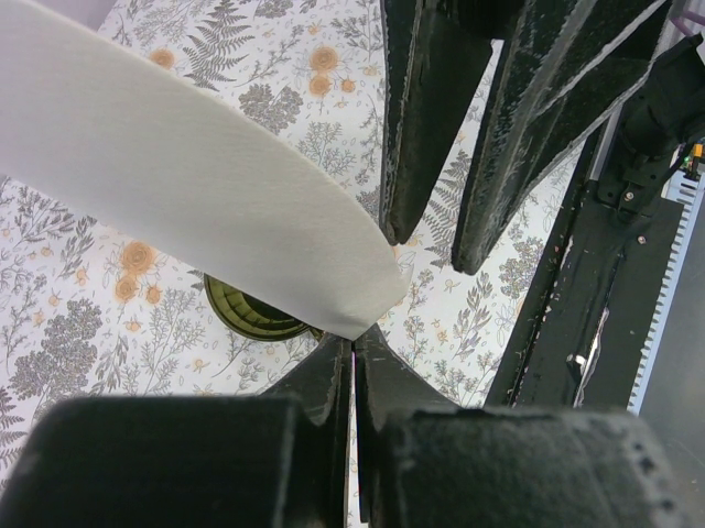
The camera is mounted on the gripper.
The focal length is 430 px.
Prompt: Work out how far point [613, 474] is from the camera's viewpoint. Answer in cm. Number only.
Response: 3.0

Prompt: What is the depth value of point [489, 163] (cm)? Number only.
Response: 9.5

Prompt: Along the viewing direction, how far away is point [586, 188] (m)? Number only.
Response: 0.529

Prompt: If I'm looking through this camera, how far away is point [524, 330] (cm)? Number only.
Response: 50.1

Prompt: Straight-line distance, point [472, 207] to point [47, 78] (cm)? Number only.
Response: 8.9

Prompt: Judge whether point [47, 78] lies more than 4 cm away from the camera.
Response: yes

